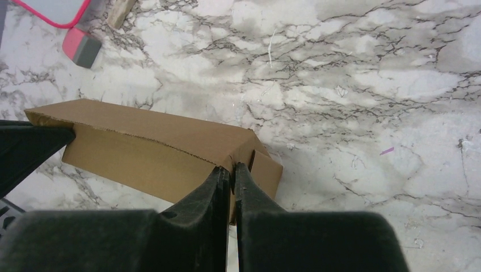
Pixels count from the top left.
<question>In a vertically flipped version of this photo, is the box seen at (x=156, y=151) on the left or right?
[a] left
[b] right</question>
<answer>a</answer>
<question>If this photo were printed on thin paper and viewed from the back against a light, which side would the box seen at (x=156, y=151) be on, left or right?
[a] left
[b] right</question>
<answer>b</answer>
